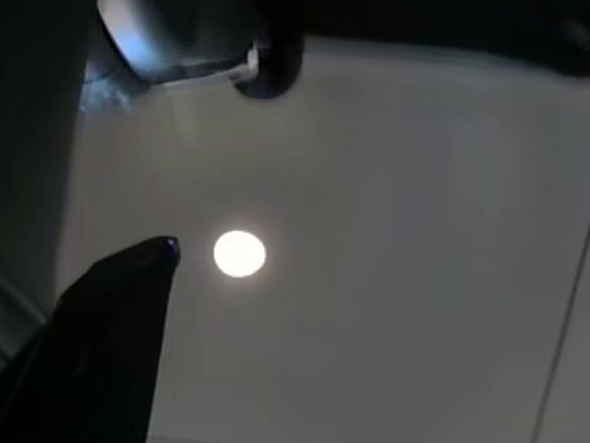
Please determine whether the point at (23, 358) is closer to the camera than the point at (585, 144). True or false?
True
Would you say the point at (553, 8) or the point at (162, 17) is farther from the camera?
The point at (553, 8)
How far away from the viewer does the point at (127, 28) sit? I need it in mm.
About 247 millimeters
